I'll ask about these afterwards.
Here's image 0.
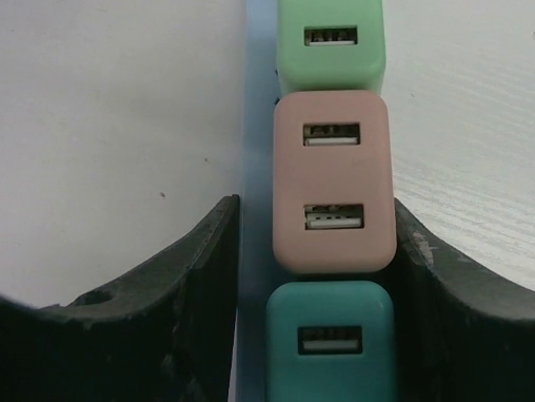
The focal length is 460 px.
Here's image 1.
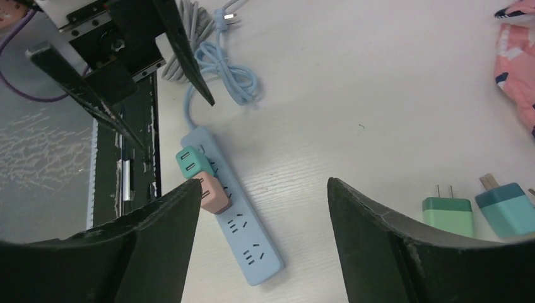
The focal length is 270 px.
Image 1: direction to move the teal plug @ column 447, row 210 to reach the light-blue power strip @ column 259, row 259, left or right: left
